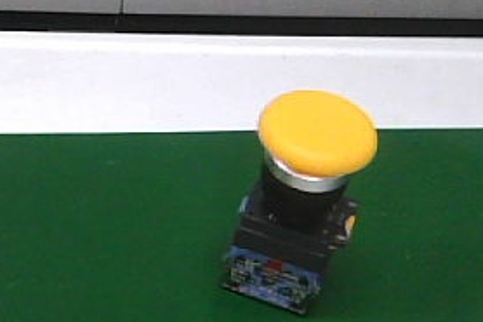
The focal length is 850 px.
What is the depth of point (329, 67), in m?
0.54
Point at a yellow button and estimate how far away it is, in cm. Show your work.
Pixel: (318, 133)
Edges: (259, 134), (376, 134)
Size in the image = 376 − 259 = 117 px
Real size ≈ 3.7 cm
Depth = focal length × real size / size in the image = 850 × 3.7 / 117 = 26.9 cm
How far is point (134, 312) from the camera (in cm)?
31.1
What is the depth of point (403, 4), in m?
0.56
